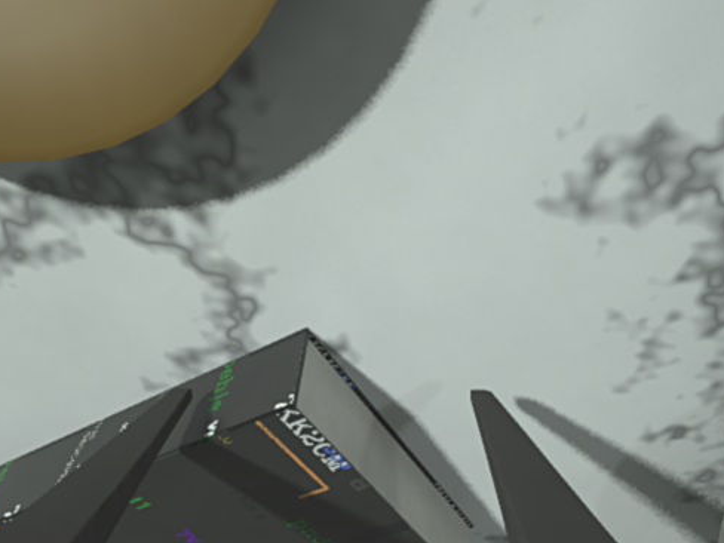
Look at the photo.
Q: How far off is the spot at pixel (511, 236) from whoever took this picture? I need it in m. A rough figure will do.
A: 0.14 m
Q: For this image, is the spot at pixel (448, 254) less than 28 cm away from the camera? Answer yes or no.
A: Yes
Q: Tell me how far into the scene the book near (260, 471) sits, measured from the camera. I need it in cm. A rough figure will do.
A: 16 cm
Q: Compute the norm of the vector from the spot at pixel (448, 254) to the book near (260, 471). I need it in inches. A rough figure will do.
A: 3 in
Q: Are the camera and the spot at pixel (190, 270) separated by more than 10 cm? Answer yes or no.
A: Yes
